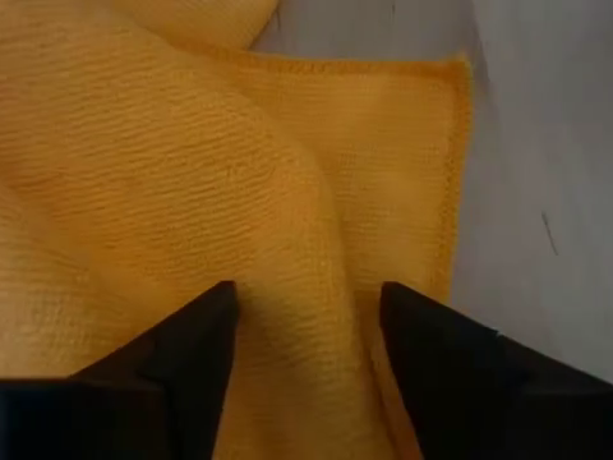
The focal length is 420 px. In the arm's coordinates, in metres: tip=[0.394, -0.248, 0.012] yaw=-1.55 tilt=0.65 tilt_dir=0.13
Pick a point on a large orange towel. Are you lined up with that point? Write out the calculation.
Large orange towel: at (118, 164)
Where the gripper would land if it went straight down: (317, 305)
Gap right in the image ≈ -0.054 m
Gap up in the image ≈ 0.038 m
Image right, in the arm's axes = (cos(yaw), sin(yaw)) = (cos(-1.55), sin(-1.55)) = (0.021, -1.000)
Image up, in the arm's axes = (-sin(yaw), cos(yaw)) = (1.000, 0.021)
Move = gap right * image right + gap up * image up = -0.054 * (0.021, -1.000) + 0.038 * (1.000, 0.021) = (0.037, 0.055) m
Goal = tip + move = (0.394, -0.248) + (0.037, 0.055) = (0.431, -0.193) m
Distance to move = sqrt(0.037^2 + 0.055^2) = 0.066 m
Lined up (within 0.02 m)? 0.066 >= 0.02, so no
